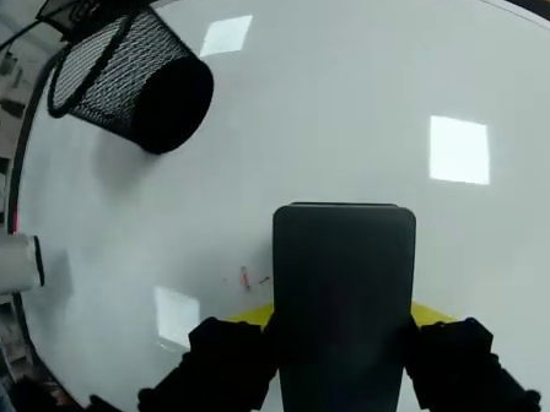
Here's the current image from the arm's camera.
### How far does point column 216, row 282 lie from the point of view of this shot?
16 cm

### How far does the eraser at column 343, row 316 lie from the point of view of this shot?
8 cm

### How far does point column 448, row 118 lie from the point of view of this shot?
13 cm

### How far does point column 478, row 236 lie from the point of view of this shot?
12 cm

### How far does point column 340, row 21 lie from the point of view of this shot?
15 cm

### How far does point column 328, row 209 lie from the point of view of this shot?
8 cm

